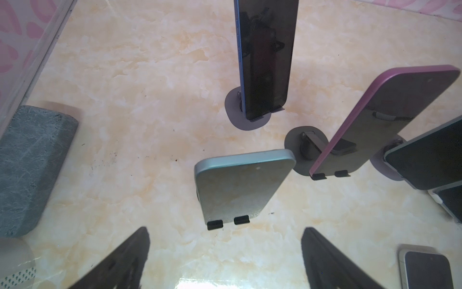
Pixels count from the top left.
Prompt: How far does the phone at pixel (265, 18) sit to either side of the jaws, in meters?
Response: 0.043m right.

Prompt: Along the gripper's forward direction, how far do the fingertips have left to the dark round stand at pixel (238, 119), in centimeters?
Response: 21.3cm.

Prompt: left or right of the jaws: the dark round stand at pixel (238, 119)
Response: Right.

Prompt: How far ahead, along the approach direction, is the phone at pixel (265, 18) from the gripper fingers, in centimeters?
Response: 13.5cm.

